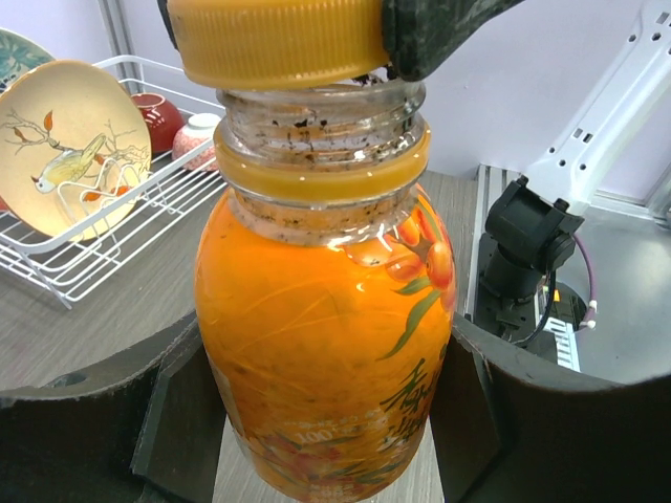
* **larger camera distance the spot at pixel (269,264) or the spot at pixel (36,60):** spot at pixel (36,60)
* **lens-to-spot at pixel (138,102) distance (centimeters):** 64
* **depth order the spot at pixel (392,219) vs the spot at pixel (545,93) - farther:** spot at pixel (545,93)
* **distant one of the spot at pixel (43,161), the spot at pixel (406,330):** spot at pixel (43,161)
* **distance the spot at pixel (406,330) to the spot at pixel (392,219) (centimeters):** 2
